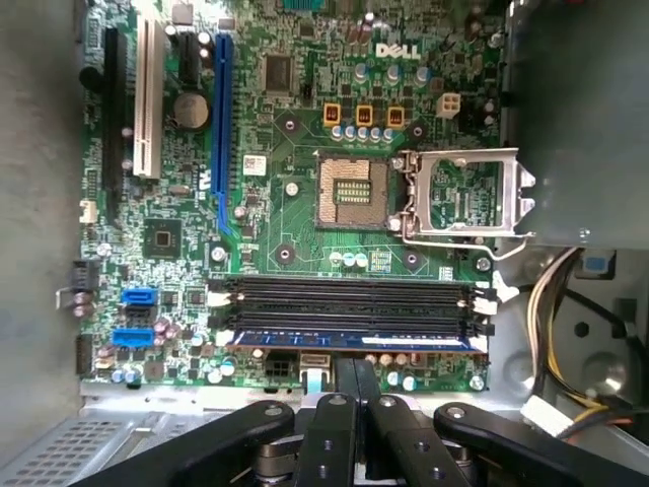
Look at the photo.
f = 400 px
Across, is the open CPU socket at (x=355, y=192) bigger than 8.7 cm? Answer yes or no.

no

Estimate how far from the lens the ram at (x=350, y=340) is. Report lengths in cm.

It's 22.0 cm away.

